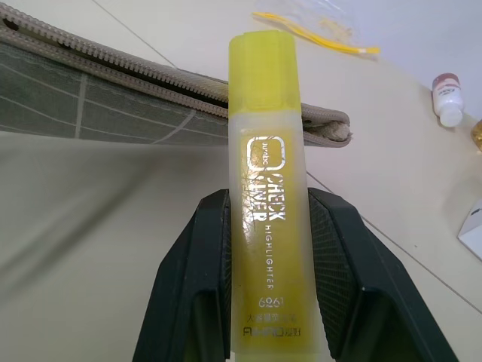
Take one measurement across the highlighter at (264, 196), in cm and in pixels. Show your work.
Actual size ≈ 2.3 cm
Edges: (230, 197), (307, 195)
Apparent size = √((307 - 230)² + (197 - 195)²) = 77 px
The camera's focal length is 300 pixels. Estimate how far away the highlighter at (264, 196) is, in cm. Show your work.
Depth = focal length × actual size / apparent size = 300 × 2.3 / 77 = 9.0 cm
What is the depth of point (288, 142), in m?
0.092
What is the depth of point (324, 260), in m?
0.073
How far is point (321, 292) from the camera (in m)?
0.075
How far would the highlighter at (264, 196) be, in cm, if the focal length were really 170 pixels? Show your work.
Depth = focal length × actual size / apparent size = 170 × 2.3 / 77 = 5.1 cm
